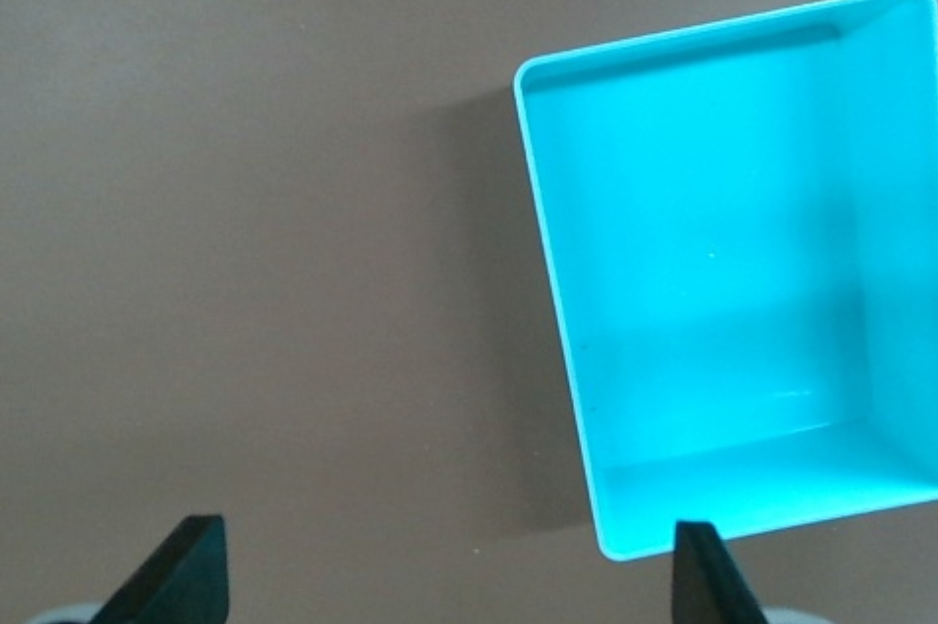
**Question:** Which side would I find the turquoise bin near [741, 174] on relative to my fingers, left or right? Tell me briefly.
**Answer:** Going by the photo, right.

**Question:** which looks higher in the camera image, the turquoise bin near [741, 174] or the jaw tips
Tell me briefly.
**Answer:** In the camera image, the turquoise bin near [741, 174] appears higher than the jaw tips.

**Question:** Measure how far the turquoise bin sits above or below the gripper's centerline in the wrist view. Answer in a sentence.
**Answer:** Go 7.7 cm up.

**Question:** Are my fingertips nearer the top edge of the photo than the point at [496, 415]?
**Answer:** No.

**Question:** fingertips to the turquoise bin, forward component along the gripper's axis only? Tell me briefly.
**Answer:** 38.3 cm from the fingertips.

